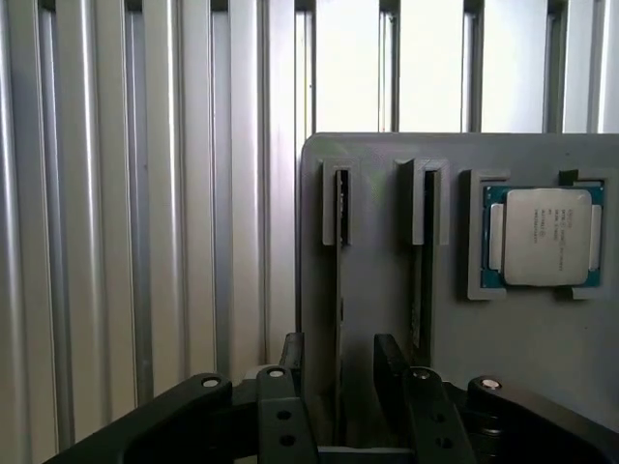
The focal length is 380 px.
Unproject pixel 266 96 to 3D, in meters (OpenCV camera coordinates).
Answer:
(-0.020, -0.067, 0.180)

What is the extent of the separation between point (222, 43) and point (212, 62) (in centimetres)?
1.1

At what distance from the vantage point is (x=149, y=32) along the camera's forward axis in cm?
17.8

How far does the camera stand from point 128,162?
18.2 cm

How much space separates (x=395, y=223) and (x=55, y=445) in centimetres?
19.9

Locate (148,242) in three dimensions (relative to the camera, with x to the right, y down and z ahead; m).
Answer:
(-0.078, 0.003, 0.185)

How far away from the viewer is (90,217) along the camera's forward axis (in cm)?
18.2

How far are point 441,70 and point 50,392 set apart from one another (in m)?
0.247

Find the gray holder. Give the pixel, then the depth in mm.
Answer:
(378, 155), 175 mm

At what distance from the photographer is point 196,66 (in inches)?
7.06

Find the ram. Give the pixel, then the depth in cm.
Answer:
[340, 209], 15.3 cm

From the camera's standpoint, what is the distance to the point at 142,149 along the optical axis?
0.183m

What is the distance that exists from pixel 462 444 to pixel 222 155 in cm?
15.3

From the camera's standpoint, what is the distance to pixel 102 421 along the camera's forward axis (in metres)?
0.186

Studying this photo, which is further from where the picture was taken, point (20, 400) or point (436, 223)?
point (20, 400)

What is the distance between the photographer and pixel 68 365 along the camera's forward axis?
18.7 cm

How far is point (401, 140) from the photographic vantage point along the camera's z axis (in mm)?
175
